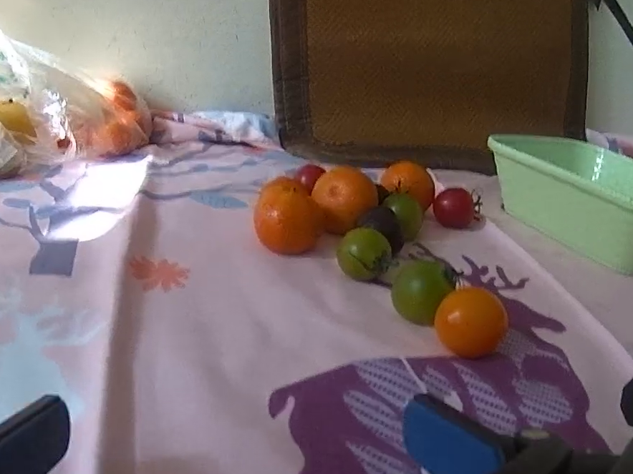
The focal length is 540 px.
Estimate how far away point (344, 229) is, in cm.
30.8
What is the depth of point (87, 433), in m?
0.166
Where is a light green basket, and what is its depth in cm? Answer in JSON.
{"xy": [614, 209], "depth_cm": 27.2}
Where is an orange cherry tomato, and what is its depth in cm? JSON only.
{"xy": [471, 322], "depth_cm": 20.4}
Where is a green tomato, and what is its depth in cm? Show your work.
Pixel: (364, 251)
Edge pixels: (340, 240), (386, 267)
Apparent size = √((386 - 340)² + (267 - 240)²) = 53 px
Real size ≈ 2.7 cm
Depth = focal length · real size / apparent size = 540 · 2.7 / 53 = 27.5 cm
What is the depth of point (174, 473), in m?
0.159
